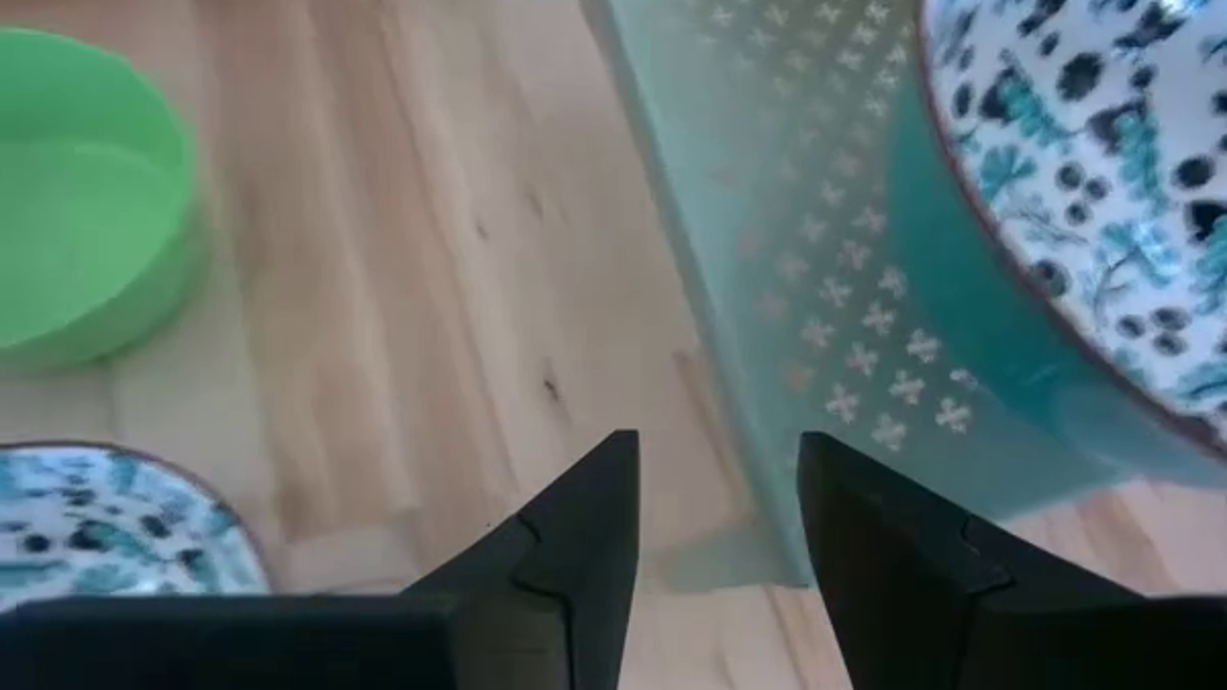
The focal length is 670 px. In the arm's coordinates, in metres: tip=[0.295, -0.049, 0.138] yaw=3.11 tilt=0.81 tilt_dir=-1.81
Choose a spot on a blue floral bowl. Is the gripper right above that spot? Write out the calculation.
Blue floral bowl: at (1099, 164)
Spot straight below the gripper: (596, 565)
Gap right in the picture ≈ 0.091 m
Gap up in the picture ≈ 0.073 m
Picture right, in the arm's axes = (cos(yaw), sin(yaw)) = (cos(3.11), sin(3.11)) = (-1.000, 0.032)
Picture up, in the arm's axes = (-sin(yaw), cos(yaw)) = (-0.032, -1.000)
Move = gap right * picture right + gap up * picture up = 0.091 * (-1.000, 0.032) + 0.073 * (-0.032, -1.000) = (-0.093, -0.070) m
Target = tip + move = (0.295, -0.049) + (-0.093, -0.070) = (0.202, -0.119) m
Distance to move = sqrt((-0.093)^2 + (-0.070)^2) = 0.116 m
Lined up (within 0.02 m)? 0.116 >= 0.02, so no
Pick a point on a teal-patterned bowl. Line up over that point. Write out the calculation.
Teal-patterned bowl: at (115, 525)
Spot straight below the gripper: (596, 565)
Gap right in the picture ≈ -0.144 m
Gap up in the picture ≈ 0.003 m
Picture right, in the arm's axes = (cos(yaw), sin(yaw)) = (cos(3.11), sin(3.11)) = (-1.000, 0.032)
Picture up, in the arm's axes = (-sin(yaw), cos(yaw)) = (-0.032, -1.000)
Move = gap right * picture right + gap up * picture up = -0.144 * (-1.000, 0.032) + 0.003 * (-0.032, -1.000) = (0.144, -0.008) m
Target = tip + move = (0.295, -0.049) + (0.144, -0.008) = (0.439, -0.057) m
Distance to move = sqrt(0.144^2 + (-0.008)^2) = 0.144 m
Lined up to begin with (within 0.02 m)? 0.144 >= 0.02, so no
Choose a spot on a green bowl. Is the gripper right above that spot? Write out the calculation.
Green bowl: at (103, 237)
Spot straight below the gripper: (596, 565)
Gap right in the picture ≈ -0.191 m
Gap up in the picture ≈ 0.110 m
Picture right, in the arm's axes = (cos(yaw), sin(yaw)) = (cos(3.11), sin(3.11)) = (-1.000, 0.032)
Picture up, in the arm's axes = (-sin(yaw), cos(yaw)) = (-0.032, -1.000)
Move = gap right * picture right + gap up * picture up = -0.191 * (-1.000, 0.032) + 0.110 * (-0.032, -1.000) = (0.187, -0.116) m
Target = tip + move = (0.295, -0.049) + (0.187, -0.116) = (0.482, -0.165) m
Distance to move = sqrt(0.187^2 + (-0.116)^2) = 0.220 m
Lined up (within 0.02 m)? 0.220 >= 0.02, so no
